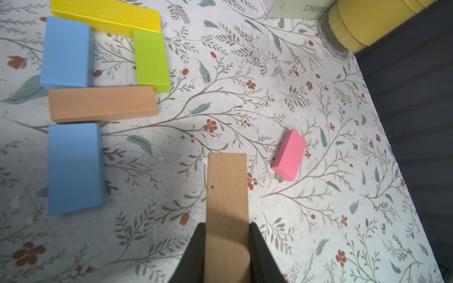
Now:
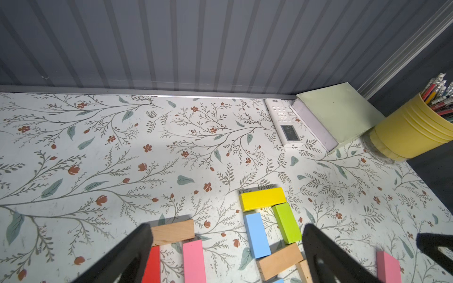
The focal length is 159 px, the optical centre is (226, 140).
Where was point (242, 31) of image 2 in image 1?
out of view
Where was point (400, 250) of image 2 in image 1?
[315, 137]
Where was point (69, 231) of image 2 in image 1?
out of view
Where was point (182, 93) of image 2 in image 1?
out of view
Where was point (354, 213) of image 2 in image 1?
[275, 89]
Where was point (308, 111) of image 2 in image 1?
out of view
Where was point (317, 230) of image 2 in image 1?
on the gripper
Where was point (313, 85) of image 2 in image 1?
out of view
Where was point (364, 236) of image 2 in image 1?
[276, 115]
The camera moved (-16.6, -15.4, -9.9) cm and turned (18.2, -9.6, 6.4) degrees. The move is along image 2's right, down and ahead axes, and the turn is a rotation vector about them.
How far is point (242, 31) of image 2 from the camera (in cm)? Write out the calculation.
In image 1: out of view, so can't triangulate
Depth ≈ 37.4 cm
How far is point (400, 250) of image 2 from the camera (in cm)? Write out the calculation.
In image 1: (315, 137)
Lens distortion: small, but non-square pixels can throw off triangulation
Depth ≈ 32.1 cm
